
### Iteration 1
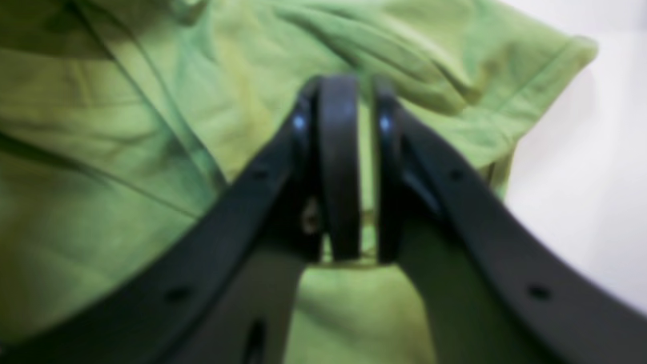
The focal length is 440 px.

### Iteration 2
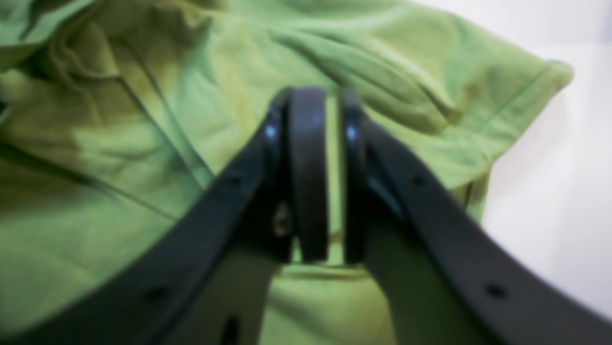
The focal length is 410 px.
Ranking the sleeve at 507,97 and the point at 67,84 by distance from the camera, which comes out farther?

the sleeve at 507,97

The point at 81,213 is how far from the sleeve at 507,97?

approx. 8.2 inches

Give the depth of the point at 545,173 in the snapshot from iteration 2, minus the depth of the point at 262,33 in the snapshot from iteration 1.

1.3 inches

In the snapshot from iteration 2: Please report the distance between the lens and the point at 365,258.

approx. 4.0 inches

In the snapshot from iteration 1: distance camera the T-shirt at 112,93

approx. 7.3 inches

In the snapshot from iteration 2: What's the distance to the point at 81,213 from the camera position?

approx. 7.0 inches

